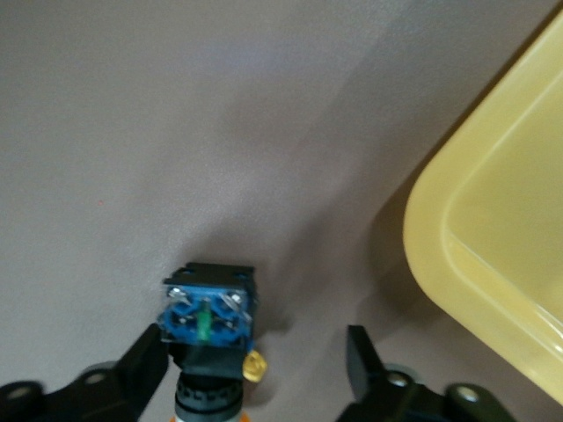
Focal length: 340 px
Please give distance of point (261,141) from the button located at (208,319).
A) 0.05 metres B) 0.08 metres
B)

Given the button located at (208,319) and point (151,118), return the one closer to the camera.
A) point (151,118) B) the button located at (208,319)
B)

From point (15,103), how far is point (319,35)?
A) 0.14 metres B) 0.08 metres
A)

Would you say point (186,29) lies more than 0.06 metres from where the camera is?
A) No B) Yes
B)

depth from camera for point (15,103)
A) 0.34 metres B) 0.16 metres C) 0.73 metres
B)

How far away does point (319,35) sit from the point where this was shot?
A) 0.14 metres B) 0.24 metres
A)

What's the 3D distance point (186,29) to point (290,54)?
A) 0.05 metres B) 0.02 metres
A)

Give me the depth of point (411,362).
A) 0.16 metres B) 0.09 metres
A)

